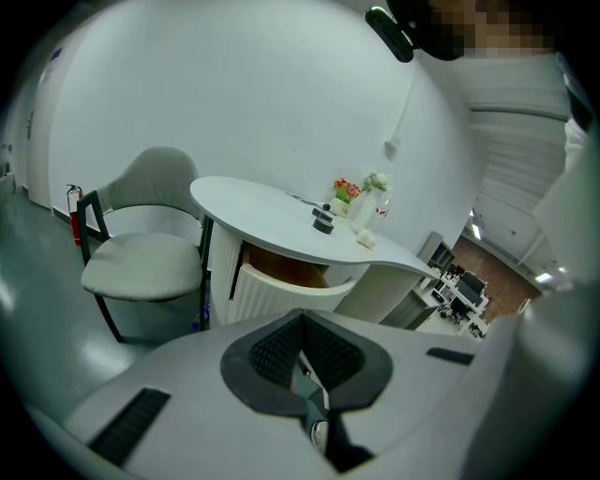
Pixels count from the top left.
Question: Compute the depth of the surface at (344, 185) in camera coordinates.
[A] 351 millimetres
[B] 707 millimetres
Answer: B

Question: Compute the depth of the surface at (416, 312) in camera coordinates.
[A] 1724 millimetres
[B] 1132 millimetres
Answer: B

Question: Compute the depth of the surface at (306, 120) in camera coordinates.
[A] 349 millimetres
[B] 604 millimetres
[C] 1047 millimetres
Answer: B

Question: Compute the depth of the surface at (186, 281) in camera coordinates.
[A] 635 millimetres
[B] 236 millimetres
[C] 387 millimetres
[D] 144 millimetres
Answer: C

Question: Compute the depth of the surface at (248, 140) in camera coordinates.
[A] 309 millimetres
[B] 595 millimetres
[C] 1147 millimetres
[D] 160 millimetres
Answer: B

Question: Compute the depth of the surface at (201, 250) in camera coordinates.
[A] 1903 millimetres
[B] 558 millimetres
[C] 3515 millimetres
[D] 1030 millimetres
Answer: B

